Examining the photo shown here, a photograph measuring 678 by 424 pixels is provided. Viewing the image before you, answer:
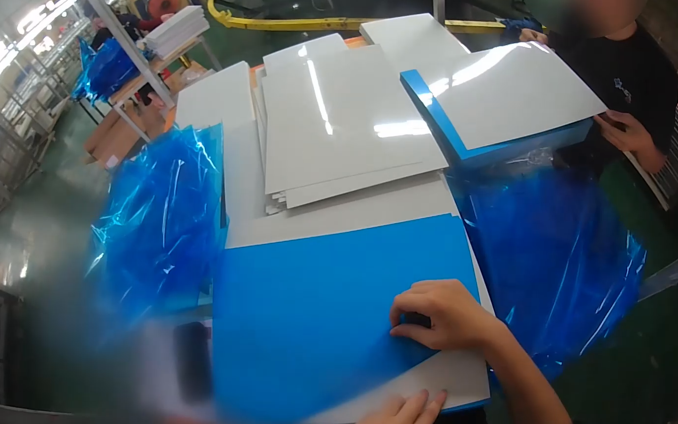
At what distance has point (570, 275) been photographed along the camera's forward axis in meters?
0.354

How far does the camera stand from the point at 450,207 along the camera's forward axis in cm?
42.2

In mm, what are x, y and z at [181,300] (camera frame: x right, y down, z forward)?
(-225, 124, 376)

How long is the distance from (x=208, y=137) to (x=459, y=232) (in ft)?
1.603

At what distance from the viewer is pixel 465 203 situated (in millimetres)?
432

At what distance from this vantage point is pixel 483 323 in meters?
0.295

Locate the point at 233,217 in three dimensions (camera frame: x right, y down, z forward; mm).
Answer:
(-172, 7, 476)

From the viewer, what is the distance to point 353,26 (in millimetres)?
1065

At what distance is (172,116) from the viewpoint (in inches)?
34.86

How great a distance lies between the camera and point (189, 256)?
0.403 metres

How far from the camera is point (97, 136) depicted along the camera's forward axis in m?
2.299

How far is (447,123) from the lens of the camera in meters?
0.494

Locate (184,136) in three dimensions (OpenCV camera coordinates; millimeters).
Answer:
(-301, -154, 529)
